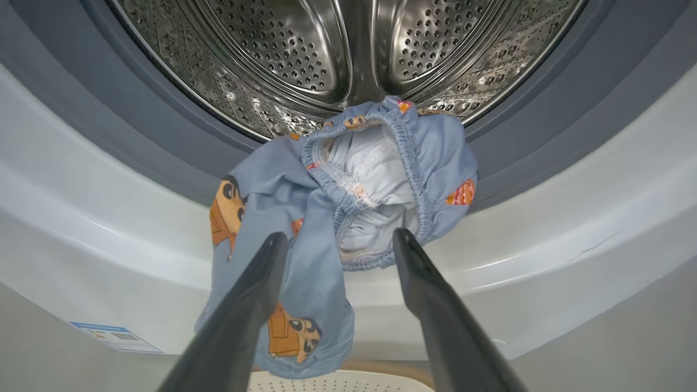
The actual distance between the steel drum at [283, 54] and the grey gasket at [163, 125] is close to 373 mm.
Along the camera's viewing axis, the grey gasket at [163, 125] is 171 mm out.
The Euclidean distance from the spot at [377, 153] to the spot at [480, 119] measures 118 mm.
